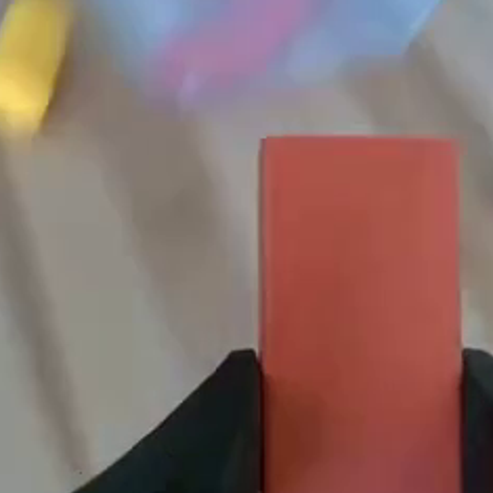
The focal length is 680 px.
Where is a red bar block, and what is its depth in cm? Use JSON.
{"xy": [361, 309], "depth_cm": 10.1}
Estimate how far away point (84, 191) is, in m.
0.304
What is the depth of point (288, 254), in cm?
10.3
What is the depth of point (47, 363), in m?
0.263
